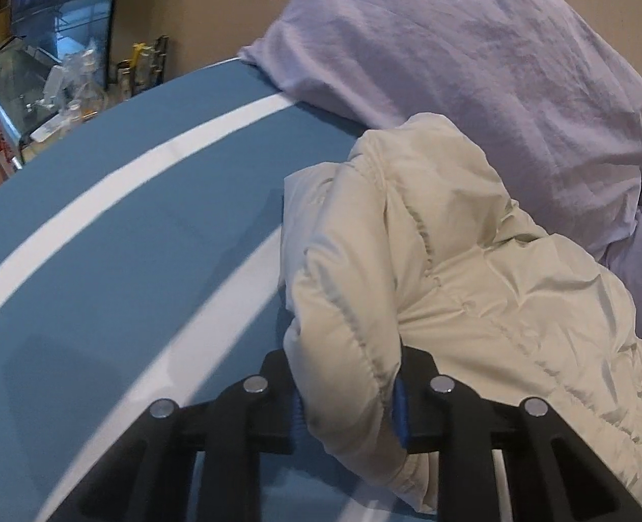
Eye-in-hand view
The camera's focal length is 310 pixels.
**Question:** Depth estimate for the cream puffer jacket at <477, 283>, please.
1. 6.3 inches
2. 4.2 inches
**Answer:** 1.

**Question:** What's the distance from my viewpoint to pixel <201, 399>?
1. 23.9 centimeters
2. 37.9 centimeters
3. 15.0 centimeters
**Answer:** 3.

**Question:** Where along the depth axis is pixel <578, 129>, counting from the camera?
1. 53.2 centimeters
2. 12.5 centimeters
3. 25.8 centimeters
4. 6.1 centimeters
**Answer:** 3.

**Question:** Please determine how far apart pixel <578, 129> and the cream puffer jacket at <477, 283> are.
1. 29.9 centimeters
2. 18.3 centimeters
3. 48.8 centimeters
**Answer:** 1.

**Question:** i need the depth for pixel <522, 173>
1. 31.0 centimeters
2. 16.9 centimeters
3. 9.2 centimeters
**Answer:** 1.

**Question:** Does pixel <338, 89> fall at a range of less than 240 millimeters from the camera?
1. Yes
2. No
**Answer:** 2.

